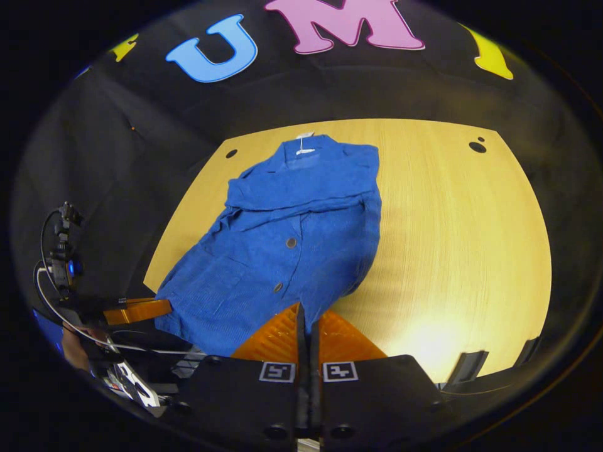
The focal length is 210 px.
Along the viewing direction, how far away is the point at (391,287) in m? Roughly is fine. Number only. 0.31
The point at (165,198) and the pale wooden table near (451,251): which one is nearer to the camera? pale wooden table near (451,251)
Give me the range from the camera to the point at (328,354). Give it in m. Roughly is fine. Number only. 0.08
How far apart, point to point, are the pale wooden table near (451,251) and the point at (461,145) in m? Roughly is fine. Number only. 0.39
which one closer to camera, the point at (341,146) or the point at (262,284)? point at (262,284)
How far back from the lens is the point at (461,145) in m? Roughly is fine. Number only. 0.41
So how far is the point at (262,284) from the point at (328,354) in m? Roughly is fine. Number only. 0.26
